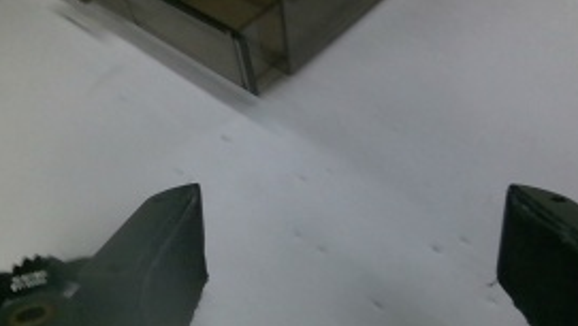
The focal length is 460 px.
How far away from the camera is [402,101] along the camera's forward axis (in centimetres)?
18.9

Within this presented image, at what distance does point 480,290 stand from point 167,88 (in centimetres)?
15.0

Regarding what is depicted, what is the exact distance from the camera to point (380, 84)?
0.20 meters

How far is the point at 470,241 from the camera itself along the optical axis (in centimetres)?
14.9

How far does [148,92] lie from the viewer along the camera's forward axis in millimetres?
206

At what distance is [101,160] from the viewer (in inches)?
7.31

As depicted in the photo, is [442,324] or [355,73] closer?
[442,324]

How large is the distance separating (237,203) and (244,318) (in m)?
0.04

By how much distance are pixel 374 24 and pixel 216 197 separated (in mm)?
112

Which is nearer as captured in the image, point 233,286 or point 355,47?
point 233,286

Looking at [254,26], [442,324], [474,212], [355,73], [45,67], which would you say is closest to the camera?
[442,324]

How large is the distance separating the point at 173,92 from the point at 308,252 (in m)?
0.10

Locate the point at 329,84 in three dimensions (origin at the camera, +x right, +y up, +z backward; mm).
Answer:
(17, 33, -198)

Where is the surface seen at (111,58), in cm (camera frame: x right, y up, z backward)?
(-8.2, 4.9, -22.2)

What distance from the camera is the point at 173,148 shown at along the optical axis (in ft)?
0.61

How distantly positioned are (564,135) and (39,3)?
261mm

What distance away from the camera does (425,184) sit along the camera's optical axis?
0.16 meters

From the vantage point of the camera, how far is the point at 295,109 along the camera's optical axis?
7.54 inches

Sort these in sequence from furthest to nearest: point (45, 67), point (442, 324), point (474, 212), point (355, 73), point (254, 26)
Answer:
1. point (45, 67)
2. point (355, 73)
3. point (254, 26)
4. point (474, 212)
5. point (442, 324)

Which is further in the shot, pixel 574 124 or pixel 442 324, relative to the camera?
pixel 574 124

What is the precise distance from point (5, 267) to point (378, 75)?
159mm

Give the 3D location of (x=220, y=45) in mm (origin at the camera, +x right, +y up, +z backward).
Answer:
(-26, 45, -184)

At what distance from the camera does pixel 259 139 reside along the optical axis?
0.18 meters
